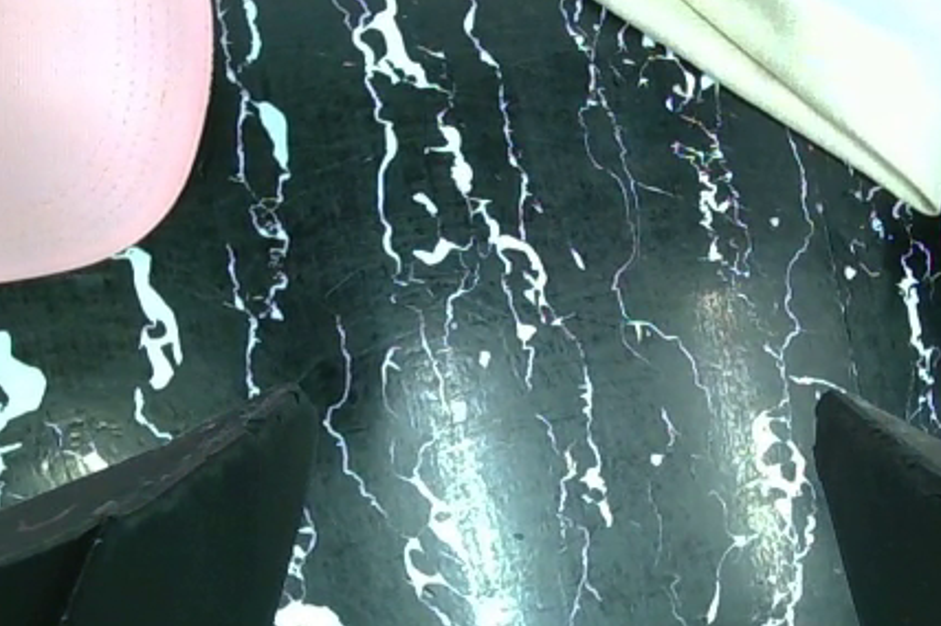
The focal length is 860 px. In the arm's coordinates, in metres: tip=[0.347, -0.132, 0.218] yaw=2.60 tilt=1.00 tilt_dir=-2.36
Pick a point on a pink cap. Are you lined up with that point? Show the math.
Pink cap: pixel (42, 1)
Spot straight below the gripper: (389, 387)
Gap right in the image ~ -0.117 m
Gap up in the image ~ 0.120 m
Image right, in the arm's axes = (cos(yaw), sin(yaw)) = (cos(2.60), sin(2.60)) = (-0.857, 0.516)
Image up, in the arm's axes = (-sin(yaw), cos(yaw)) = (-0.516, -0.857)
Move = gap right * image right + gap up * image up = -0.117 * (-0.857, 0.516) + 0.120 * (-0.516, -0.857) = (0.038, -0.163) m
Goal = tip + move = (0.347, -0.132) + (0.038, -0.163) = (0.385, -0.295) m
Distance to move = sqrt(0.038**2 + (-0.163)**2) = 0.167 m
Lined up (within 0.02 m)? 0.167 >= 0.02, so no
